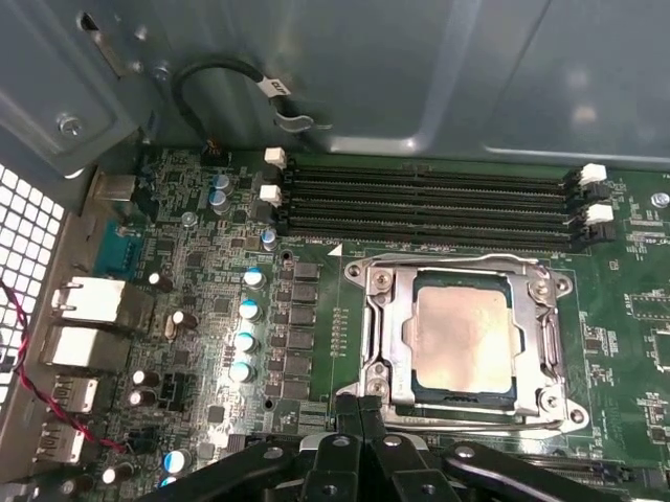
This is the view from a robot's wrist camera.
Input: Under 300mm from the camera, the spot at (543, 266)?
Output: yes
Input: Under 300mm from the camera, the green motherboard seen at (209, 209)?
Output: yes
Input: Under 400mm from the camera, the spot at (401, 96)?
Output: yes
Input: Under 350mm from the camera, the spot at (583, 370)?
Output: yes
